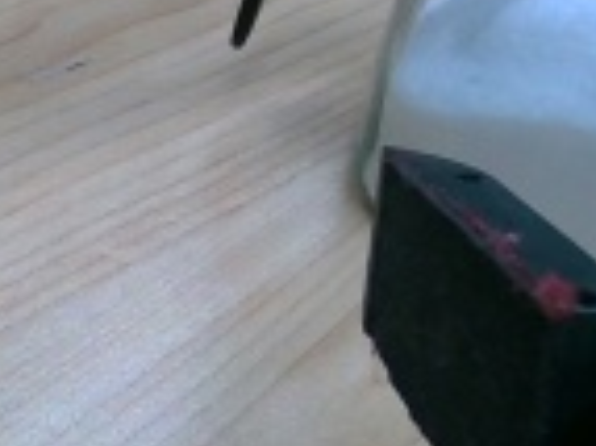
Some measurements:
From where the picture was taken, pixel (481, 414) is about 3 inches away.
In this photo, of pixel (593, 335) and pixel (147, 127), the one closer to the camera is pixel (593, 335).
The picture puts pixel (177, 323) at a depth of 7 inches.
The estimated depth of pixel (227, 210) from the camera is 8 inches.
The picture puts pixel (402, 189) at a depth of 4 inches.
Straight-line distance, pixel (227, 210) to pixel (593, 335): 5 inches.
